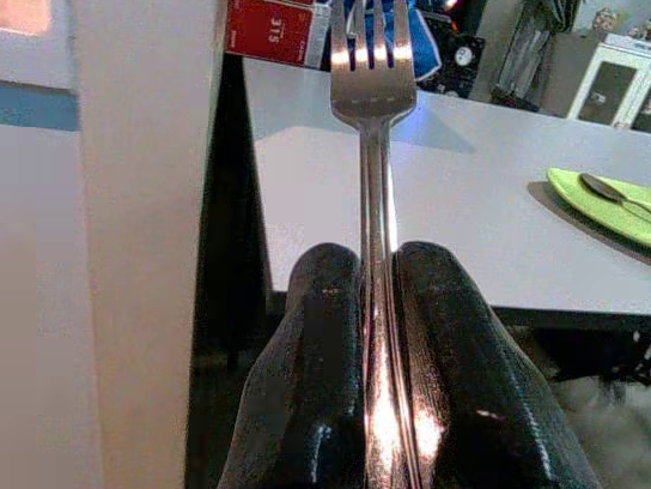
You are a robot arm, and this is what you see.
[request] what depth is the surface at column 456, row 318 at
[millimeters] Answer in a sentence.
[reply] I'd say 68 mm.
[request] please estimate depth for the surface at column 84, row 5
[millimeters] Tell me briefly.
[reply] Roughly 330 mm from the viewpoint.
[request] How much distance separates the camera from the surface at column 164, row 311? [millimeters] Tell me briefly.
[reply] Depth: 476 mm.
[request] Work out how far the surface at column 567, row 207 is from the camera's viewpoint. [millimeters] Answer in a sentence.
[reply] I'd estimate 503 mm.
[request] I want to know how far the surface at column 199, row 85 is from the camera. [millimeters] Answer in a sentence.
[reply] It's roughly 366 mm from the lens.
[request] Quick one: depth of the surface at column 35, row 414? [millimeters] Tell me briefly.
[reply] Depth: 539 mm.
